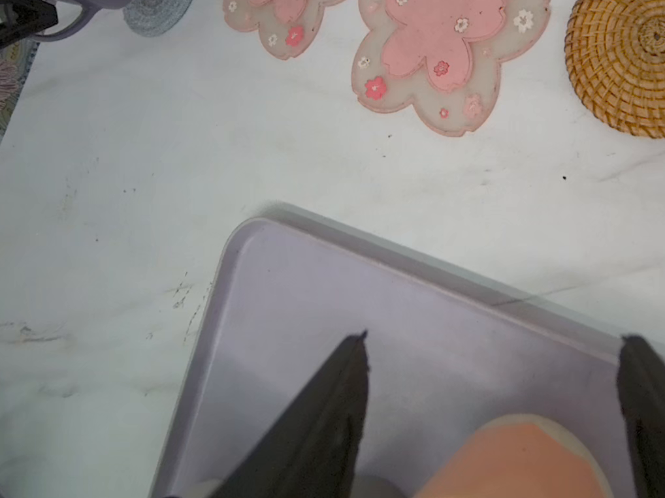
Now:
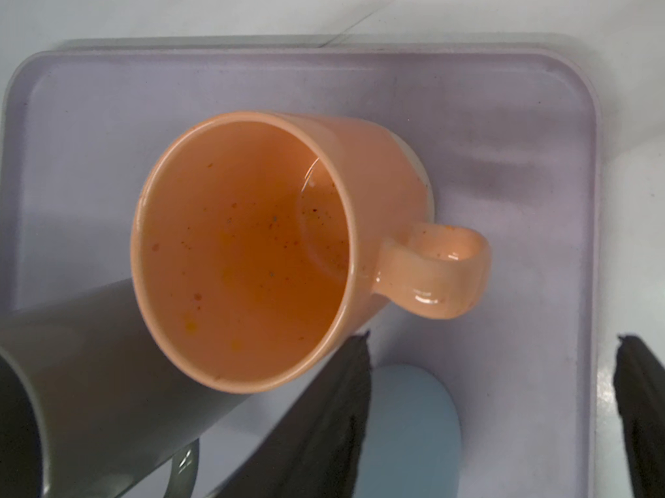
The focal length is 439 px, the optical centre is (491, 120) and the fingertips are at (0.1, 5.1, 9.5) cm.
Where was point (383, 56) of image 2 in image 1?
[580, 342]
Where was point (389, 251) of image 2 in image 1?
out of view
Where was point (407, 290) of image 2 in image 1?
out of view
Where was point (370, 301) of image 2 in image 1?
out of view
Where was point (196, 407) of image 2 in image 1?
out of view
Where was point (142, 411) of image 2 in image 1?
out of view
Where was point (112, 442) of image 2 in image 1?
out of view
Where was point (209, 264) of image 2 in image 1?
out of view
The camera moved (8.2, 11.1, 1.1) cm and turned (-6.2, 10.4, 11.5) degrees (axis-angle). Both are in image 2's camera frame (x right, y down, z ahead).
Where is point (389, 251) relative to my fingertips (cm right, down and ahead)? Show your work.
Same point in image 1: out of view, so can't triangulate
Depth by eye: about 14.9 cm
Right of the camera: about -3.5 cm
Down from the camera: about 4.2 cm
From the fingertips = (right, down, depth) - fingertips = (-3.5, 4.2, 14.9) - (0.1, 5.1, 9.5) = (-3.6, -0.9, 5.4) cm
Between the fingers? no
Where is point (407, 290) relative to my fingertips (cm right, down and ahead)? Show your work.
Same point in image 1: out of view, so can't triangulate
Depth by eye: about 14.4 cm
Right of the camera: about -2.8 cm
Down from the camera: about 5.2 cm
From the fingertips = (right, down, depth) - fingertips = (-2.8, 5.2, 14.4) - (0.1, 5.1, 9.5) = (-2.9, 0.1, 4.9) cm
Between the fingers? no
